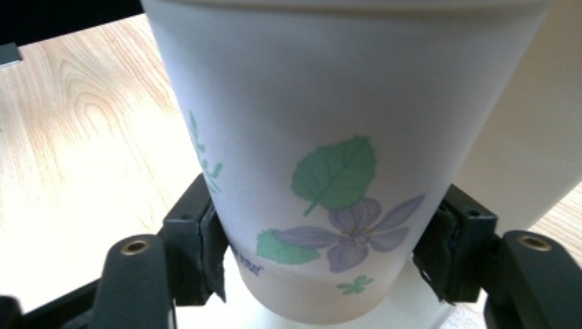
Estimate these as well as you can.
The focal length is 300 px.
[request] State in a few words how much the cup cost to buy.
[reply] Can't tell from the photo.
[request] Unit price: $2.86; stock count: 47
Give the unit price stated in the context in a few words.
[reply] $2.86 per unit
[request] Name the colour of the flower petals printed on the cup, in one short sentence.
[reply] The flower petals are purple.
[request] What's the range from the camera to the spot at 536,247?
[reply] 6.2 centimetres
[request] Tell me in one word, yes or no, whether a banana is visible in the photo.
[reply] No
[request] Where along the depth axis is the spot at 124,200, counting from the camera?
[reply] 18.2 centimetres
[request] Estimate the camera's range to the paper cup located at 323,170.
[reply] 4.6 centimetres
